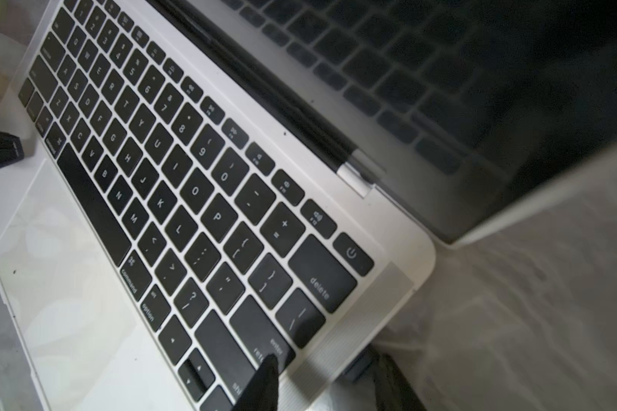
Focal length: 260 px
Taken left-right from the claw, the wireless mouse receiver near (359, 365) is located 1.2 centimetres right.
